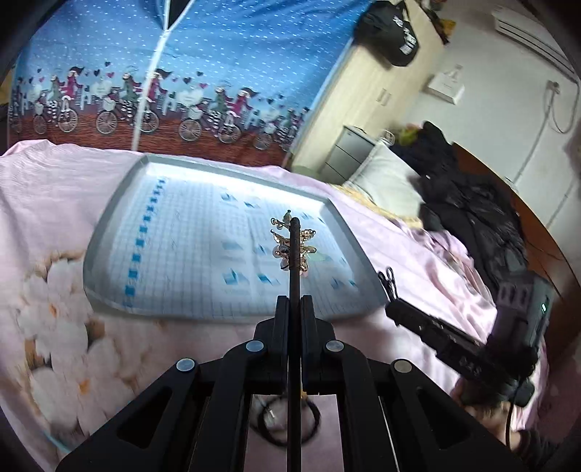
| the spot at [353, 154] camera depth | 113 cm. |
| est. distance the spot at [277, 60] to the spot at [402, 365] | 99 cm. |
| viewer distance to the spot at [229, 199] | 33 cm. |
| lens-to-spot at [162, 145] distance | 74 cm. |
| estimated depth of the spot at [402, 365] | 6 cm. |
| distance from camera to the spot at [364, 95] | 103 cm. |
| the spot at [277, 60] z distance from camera | 67 cm. |
| viewer distance to the spot at [340, 188] | 77 cm. |
